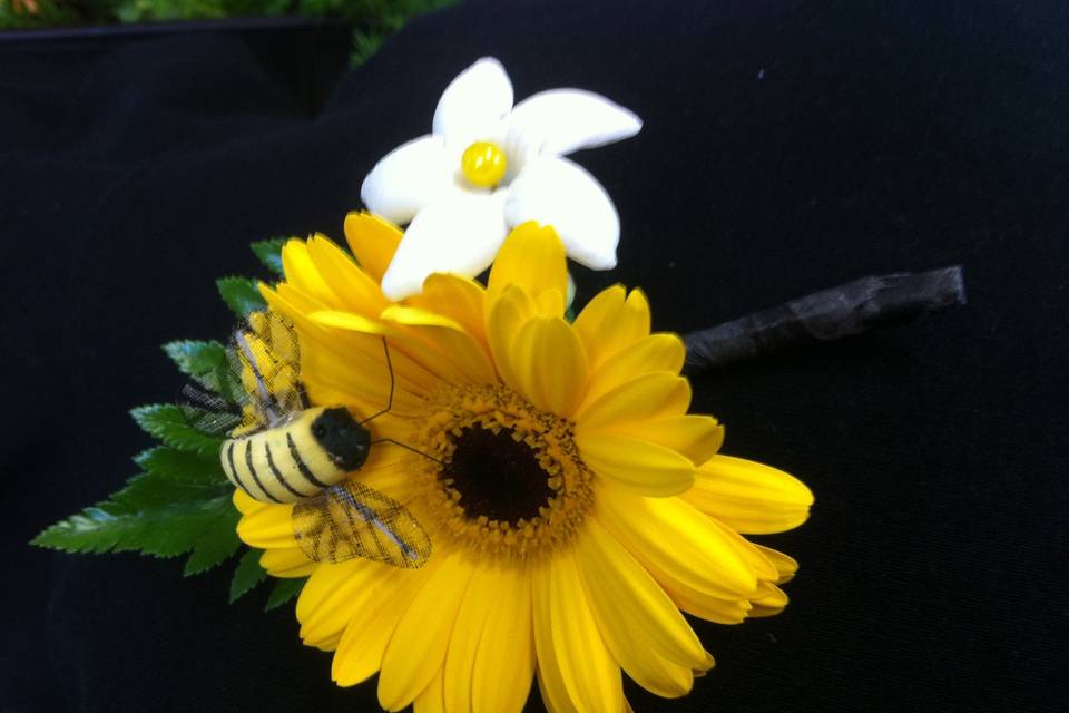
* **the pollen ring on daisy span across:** 1 inch
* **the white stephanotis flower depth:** 6 inches
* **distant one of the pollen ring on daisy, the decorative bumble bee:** The pollen ring on daisy
